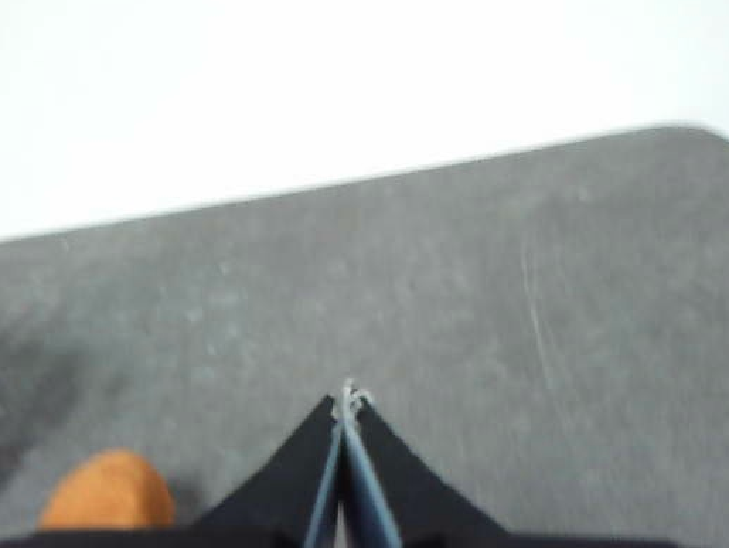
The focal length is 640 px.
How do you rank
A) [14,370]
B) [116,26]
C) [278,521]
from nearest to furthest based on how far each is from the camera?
1. [278,521]
2. [14,370]
3. [116,26]

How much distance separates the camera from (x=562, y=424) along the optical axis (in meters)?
0.365

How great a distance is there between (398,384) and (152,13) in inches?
19.65

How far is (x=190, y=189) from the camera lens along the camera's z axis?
2.537 feet

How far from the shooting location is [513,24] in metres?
0.714

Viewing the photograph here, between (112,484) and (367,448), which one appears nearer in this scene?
(367,448)

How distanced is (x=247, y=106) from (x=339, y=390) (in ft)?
1.406

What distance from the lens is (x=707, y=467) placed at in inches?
12.71

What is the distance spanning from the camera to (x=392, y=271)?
0.560 meters

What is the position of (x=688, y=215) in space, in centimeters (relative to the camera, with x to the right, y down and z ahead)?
(28.3, -5.1, 56.9)

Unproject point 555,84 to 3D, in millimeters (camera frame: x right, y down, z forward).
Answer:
(221, -220, 751)

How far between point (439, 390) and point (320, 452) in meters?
0.313

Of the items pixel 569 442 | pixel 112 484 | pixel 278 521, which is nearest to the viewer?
pixel 278 521

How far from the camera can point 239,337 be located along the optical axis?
0.499 m

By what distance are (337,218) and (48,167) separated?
1.158 ft

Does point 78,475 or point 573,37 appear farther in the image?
point 573,37

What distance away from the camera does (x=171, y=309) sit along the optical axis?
1.826 feet

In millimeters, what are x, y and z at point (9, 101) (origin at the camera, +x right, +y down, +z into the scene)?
(-394, -192, 706)

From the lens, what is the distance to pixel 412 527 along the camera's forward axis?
0.265ft

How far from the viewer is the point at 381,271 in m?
0.563

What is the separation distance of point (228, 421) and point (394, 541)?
0.348 meters

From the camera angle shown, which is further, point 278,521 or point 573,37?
point 573,37

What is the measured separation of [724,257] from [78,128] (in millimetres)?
662
